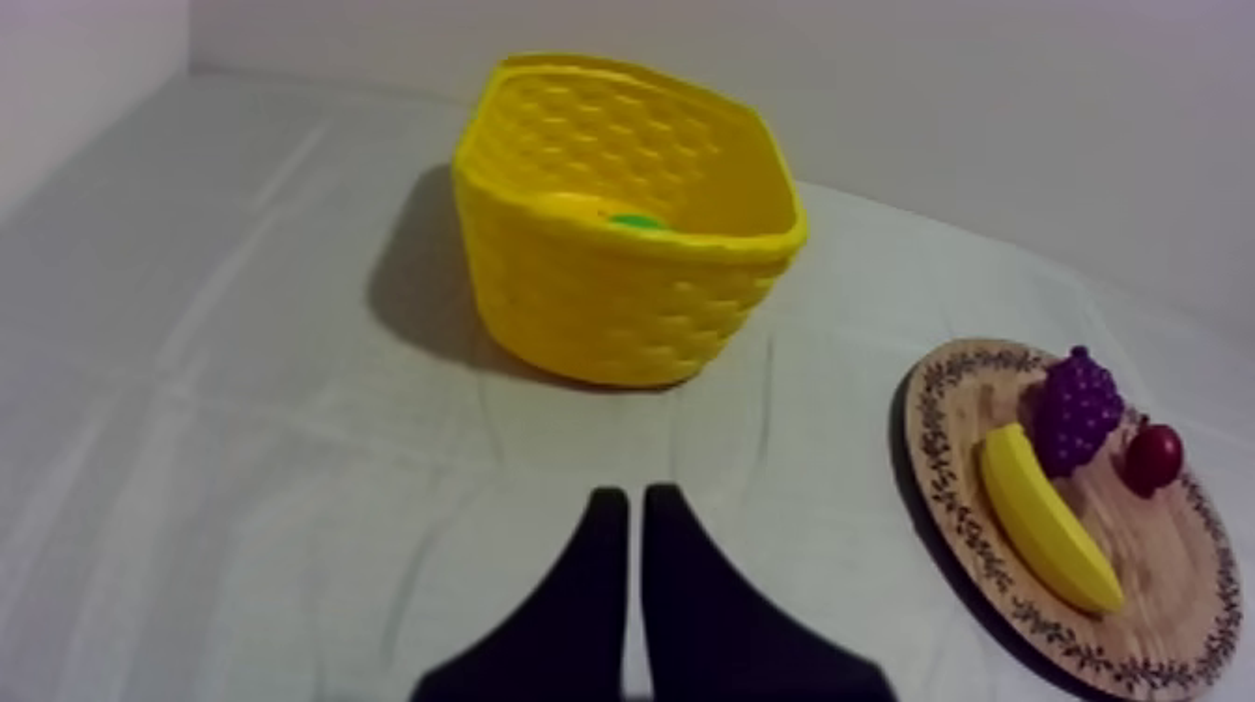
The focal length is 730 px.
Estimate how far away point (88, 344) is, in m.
0.333
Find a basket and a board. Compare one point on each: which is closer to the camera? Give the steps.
Basket: at (617, 280), depth ≈ 34.4 cm
Board: at (1196, 559), depth ≈ 40.5 cm
Comparison: 34.4 < 40.5
Answer: basket
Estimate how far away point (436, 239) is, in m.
0.481
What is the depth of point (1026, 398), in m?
0.504
